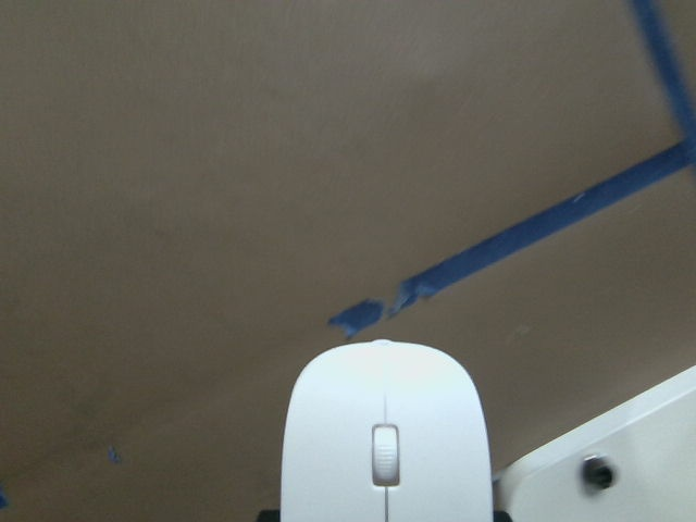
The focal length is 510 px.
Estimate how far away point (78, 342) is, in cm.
19.4
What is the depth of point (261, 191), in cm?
19.4
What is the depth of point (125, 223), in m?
0.19
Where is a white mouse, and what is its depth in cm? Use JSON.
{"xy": [385, 443], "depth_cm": 11.4}
